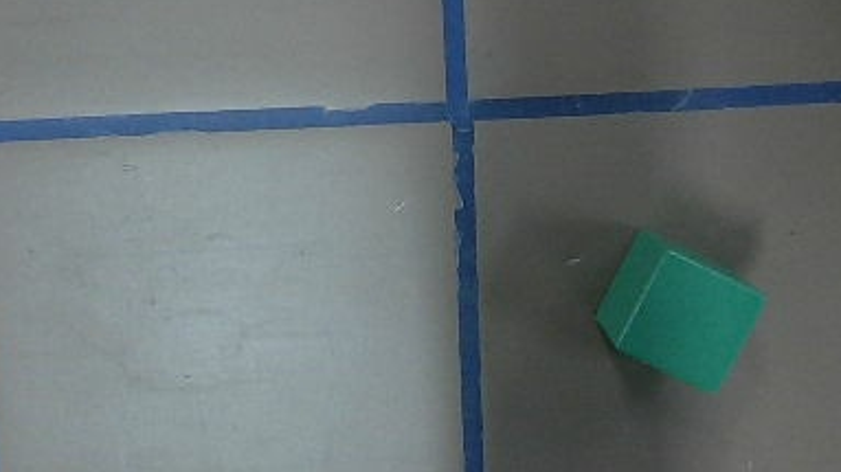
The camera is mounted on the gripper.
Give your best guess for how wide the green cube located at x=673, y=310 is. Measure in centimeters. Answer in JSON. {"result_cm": 6.3}
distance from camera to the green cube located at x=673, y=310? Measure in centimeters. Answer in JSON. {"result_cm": 43.8}
